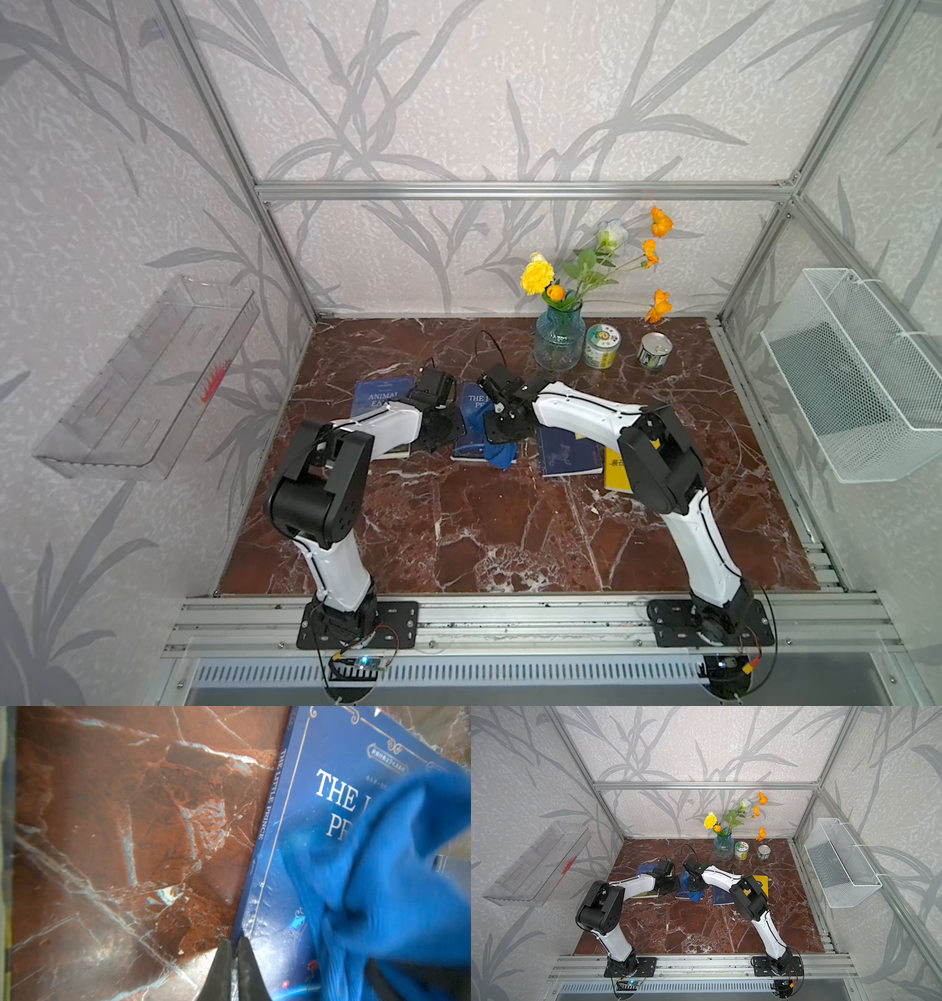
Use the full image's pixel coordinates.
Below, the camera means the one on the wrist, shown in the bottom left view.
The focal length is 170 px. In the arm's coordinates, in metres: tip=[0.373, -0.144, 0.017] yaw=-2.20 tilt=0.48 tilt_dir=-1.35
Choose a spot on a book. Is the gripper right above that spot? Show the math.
Book: at (301, 820)
Where the gripper would land: (230, 937)
Gap right in the image: about 0.046 m
Gap up in the image: about 0.068 m
Image right, in the arm's axes = (cos(yaw), sin(yaw)) = (cos(-2.20), sin(-2.20)) = (-0.589, -0.808)
Image up, in the arm's axes = (-sin(yaw), cos(yaw)) = (0.808, -0.589)
Move = gap right * image right + gap up * image up = 0.046 * (-0.589, -0.808) + 0.068 * (0.808, -0.589) = (0.028, -0.077) m
New position = tip + move = (0.373, -0.144) + (0.028, -0.077) = (0.401, -0.221) m
Length of the move = sqrt(0.028^2 + (-0.077)^2) = 0.082 m
Lined up (within 0.02 m)? 0.082 >= 0.02, so no
